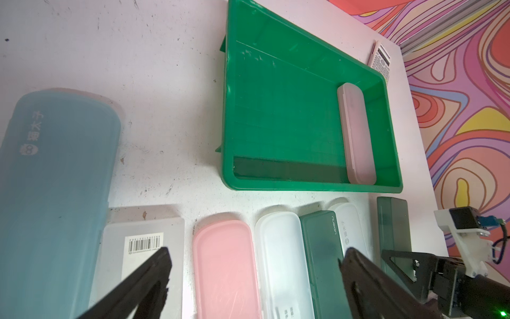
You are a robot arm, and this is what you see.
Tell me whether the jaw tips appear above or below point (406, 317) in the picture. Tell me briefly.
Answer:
The jaw tips appear above point (406, 317) in the picture.
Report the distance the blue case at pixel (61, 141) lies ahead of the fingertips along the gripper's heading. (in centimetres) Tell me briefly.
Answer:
9.0 cm or so.
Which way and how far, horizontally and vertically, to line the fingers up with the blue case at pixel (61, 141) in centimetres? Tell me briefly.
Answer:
17.9 cm to the left and 2.6 cm up.
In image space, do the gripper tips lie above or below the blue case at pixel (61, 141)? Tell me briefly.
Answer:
The gripper tips appear below the blue case at pixel (61, 141) in the shot.
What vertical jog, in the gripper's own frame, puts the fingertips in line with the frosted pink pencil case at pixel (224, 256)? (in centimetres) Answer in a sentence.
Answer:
Move 11.4 cm down.
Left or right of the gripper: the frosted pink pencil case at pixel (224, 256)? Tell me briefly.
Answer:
My answer: left.
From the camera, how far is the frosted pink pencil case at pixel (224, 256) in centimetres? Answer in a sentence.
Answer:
That's 22.0 cm.
